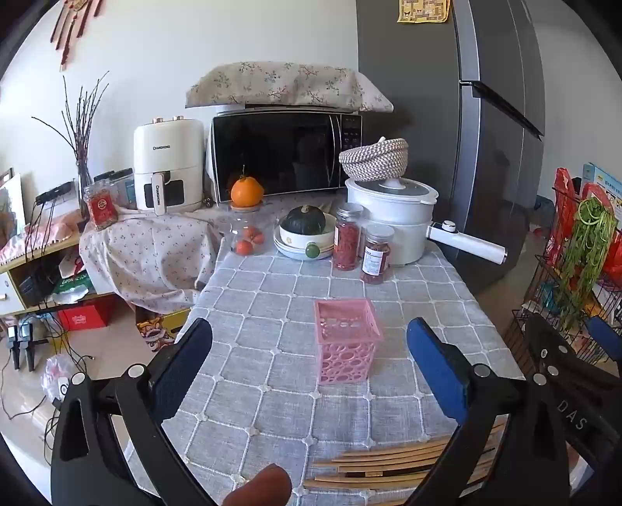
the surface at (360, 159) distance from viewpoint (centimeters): 50
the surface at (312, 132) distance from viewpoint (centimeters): 63
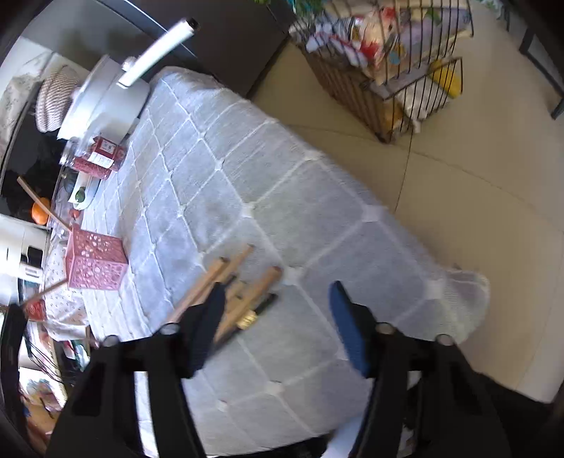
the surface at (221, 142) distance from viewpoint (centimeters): 23
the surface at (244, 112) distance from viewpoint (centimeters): 22
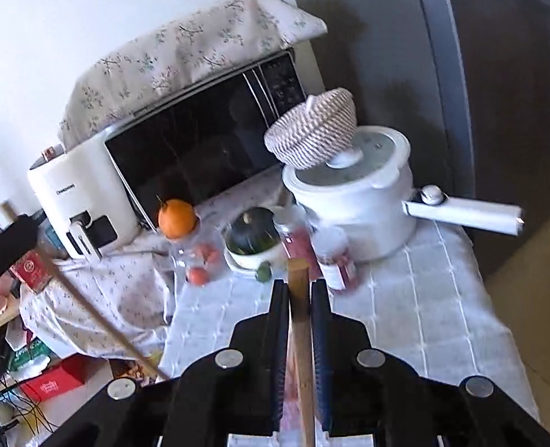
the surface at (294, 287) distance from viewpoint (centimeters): 12
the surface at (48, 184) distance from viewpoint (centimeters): 71
